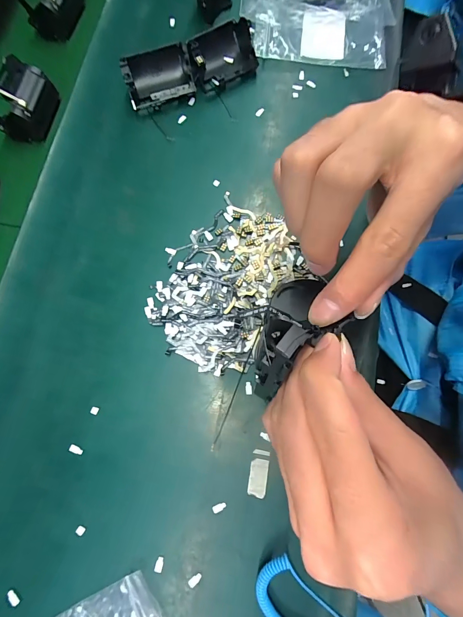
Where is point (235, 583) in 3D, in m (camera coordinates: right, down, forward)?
(0.003, 0.219, 0.250)

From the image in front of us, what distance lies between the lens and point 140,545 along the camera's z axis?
0.26 m

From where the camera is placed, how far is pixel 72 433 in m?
0.28

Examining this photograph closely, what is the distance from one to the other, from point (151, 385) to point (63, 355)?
0.09 meters

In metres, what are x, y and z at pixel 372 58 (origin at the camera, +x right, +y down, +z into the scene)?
(0.162, -0.288, 0.362)

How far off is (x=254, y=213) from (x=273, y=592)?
32.7cm

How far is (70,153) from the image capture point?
33.7cm

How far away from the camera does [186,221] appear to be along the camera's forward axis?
32.0 cm

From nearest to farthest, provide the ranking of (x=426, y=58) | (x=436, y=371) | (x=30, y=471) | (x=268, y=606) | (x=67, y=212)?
1. (x=426, y=58)
2. (x=268, y=606)
3. (x=30, y=471)
4. (x=67, y=212)
5. (x=436, y=371)

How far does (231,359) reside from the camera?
28.7 cm

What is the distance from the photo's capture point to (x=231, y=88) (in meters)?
0.36

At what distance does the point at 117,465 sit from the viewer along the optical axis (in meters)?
0.27

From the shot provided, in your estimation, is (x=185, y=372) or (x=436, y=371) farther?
(x=436, y=371)

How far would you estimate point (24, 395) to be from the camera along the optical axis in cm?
28.3

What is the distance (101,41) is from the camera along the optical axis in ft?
1.23

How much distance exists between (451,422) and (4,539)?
0.45 m

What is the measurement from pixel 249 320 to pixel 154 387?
4.19 inches

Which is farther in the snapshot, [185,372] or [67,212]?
[67,212]

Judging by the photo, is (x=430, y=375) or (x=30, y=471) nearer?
(x=30, y=471)

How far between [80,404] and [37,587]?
14.1 cm

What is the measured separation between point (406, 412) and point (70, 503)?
0.36 metres

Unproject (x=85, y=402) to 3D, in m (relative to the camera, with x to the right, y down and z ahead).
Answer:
(-0.131, 0.085, 0.284)

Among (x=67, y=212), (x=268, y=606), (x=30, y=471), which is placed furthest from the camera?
(x=67, y=212)
